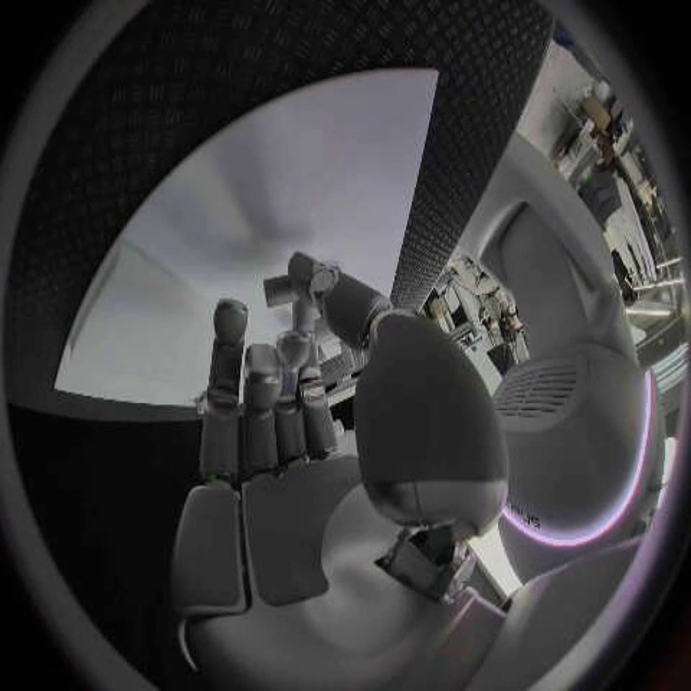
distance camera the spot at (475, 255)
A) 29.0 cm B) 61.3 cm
A

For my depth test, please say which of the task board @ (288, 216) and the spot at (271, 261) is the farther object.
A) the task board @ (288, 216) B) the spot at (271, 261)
B

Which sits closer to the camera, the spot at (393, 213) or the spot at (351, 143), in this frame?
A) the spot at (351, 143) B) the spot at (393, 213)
A

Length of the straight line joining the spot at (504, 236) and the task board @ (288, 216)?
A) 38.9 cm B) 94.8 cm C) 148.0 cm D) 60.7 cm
A

